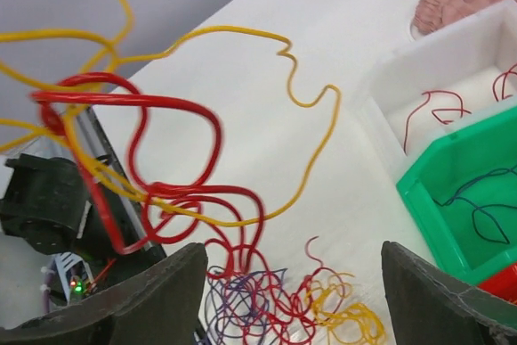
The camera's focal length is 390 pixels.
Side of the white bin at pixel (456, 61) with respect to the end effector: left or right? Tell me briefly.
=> The white bin at pixel (456, 61)? right.
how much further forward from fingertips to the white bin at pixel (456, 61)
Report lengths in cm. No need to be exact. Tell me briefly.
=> Roughly 31 centimetres ahead of the tips.
